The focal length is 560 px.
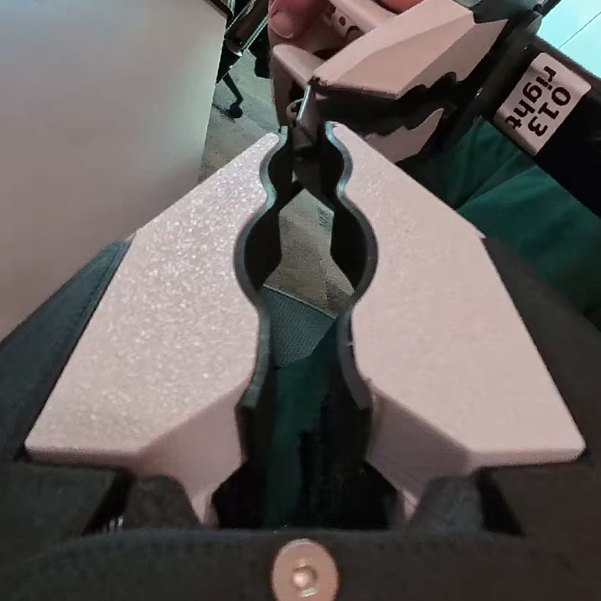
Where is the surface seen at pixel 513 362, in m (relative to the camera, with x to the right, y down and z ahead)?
(0.028, 0.007, 0.076)

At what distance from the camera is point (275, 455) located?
12.40 inches

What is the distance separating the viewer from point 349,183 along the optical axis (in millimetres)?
106

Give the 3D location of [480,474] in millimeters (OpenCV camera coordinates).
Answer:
(20, 18, 66)

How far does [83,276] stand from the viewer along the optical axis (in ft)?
0.291

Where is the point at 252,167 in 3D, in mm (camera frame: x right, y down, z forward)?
(-10, -28, 111)

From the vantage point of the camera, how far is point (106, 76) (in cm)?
27.0

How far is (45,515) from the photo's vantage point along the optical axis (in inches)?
2.50

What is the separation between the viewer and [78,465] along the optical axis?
0.222ft

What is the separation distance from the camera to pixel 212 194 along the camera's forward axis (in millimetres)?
105

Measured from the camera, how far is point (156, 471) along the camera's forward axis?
0.225 feet

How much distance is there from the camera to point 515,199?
1.152ft
